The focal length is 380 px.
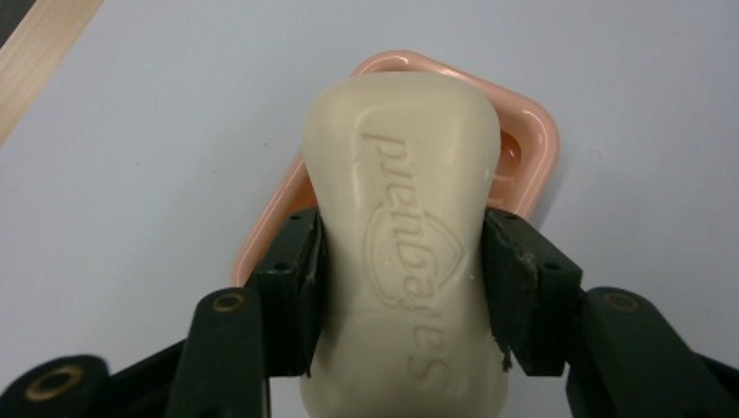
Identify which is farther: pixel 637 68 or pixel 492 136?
pixel 637 68

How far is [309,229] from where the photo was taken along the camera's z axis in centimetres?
8.7

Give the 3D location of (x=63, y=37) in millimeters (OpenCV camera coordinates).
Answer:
(-200, -113, 246)

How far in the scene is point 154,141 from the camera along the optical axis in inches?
8.20

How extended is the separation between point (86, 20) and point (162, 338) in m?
0.216

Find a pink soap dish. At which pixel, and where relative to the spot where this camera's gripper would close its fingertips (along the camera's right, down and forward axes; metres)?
(535, 131), offset (0.049, -0.035, 0.019)

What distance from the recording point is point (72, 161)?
0.711 feet

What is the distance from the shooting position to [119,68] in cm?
22.7

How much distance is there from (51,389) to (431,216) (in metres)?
0.067

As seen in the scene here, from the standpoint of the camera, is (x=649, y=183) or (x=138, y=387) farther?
(x=649, y=183)

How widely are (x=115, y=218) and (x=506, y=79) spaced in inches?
8.32

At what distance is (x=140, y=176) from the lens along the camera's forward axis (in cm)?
20.4

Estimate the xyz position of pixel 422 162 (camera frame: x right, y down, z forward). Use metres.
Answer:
(0.011, -0.010, 0.081)

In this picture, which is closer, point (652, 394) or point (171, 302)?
point (652, 394)

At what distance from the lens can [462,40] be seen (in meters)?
0.185

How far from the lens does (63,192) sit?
0.212m

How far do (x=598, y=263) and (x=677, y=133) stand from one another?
65 mm

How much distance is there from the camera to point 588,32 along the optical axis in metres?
0.174
